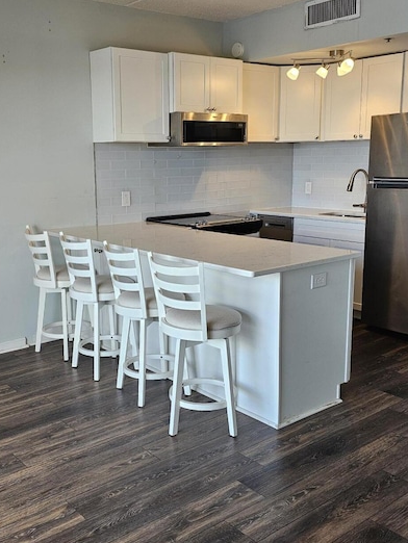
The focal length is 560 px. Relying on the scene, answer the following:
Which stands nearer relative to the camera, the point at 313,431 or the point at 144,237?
the point at 313,431

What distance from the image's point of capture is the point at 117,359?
4.25 m

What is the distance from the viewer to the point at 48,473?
106 inches

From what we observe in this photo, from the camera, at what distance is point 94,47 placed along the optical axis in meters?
4.59

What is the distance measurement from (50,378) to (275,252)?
1792 millimetres

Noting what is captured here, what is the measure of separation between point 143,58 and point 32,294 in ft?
7.05

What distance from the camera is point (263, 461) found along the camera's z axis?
2825 mm

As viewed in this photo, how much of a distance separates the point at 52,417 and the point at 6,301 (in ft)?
4.59

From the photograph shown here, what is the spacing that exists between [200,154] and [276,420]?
308cm

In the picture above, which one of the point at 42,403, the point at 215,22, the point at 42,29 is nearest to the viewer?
the point at 42,403

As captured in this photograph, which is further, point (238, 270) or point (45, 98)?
point (45, 98)

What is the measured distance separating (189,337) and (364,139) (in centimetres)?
328

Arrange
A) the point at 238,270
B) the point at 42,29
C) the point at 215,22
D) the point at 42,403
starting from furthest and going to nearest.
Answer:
the point at 215,22
the point at 42,29
the point at 42,403
the point at 238,270

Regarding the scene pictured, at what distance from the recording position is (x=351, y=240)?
508 cm

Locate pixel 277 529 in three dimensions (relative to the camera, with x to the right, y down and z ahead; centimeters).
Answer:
(29, 105, 232)

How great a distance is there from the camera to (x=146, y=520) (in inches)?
93.2

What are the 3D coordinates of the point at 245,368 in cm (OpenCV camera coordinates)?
(24, 57, 330)

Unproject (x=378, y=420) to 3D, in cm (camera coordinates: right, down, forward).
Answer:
(99, 85, 326)

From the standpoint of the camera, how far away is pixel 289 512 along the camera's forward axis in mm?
2433

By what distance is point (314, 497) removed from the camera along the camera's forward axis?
254cm

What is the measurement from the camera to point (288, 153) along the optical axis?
6.23 meters

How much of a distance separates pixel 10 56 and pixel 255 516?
11.7ft

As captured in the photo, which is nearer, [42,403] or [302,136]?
[42,403]
